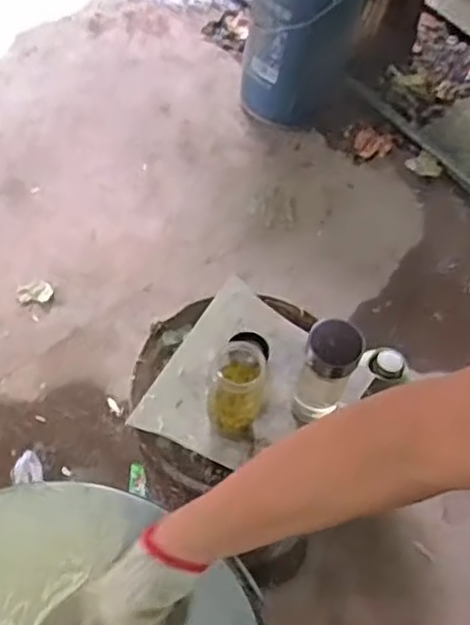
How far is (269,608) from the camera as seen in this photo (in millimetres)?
1285

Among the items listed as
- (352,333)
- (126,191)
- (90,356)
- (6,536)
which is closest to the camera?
(6,536)

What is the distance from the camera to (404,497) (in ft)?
1.40

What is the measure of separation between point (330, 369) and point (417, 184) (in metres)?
1.37

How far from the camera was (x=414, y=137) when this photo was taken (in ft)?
7.32

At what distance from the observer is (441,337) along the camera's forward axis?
182.7 centimetres

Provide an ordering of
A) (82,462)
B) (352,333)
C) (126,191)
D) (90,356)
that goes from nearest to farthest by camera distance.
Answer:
(352,333) → (82,462) → (90,356) → (126,191)

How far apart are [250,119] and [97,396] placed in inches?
42.07

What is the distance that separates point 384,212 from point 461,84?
69.7cm

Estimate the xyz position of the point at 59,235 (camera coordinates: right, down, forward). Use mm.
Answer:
(-472, -194, 1861)

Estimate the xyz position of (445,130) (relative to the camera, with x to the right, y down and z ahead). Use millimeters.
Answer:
(668, -552, 2278)

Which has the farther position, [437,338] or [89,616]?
[437,338]

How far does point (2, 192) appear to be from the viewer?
196.7 centimetres

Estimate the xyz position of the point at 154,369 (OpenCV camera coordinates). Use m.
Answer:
(-0.132, 0.098, 1.097)

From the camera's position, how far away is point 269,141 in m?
2.11

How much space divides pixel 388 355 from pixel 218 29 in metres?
1.64

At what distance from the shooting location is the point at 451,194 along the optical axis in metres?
2.10

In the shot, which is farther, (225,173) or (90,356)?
(225,173)

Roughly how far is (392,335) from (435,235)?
354 mm

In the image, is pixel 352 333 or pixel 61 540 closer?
pixel 61 540

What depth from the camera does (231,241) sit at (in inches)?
74.33

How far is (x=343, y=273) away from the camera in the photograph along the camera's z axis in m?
1.94

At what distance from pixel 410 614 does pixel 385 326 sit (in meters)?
0.81
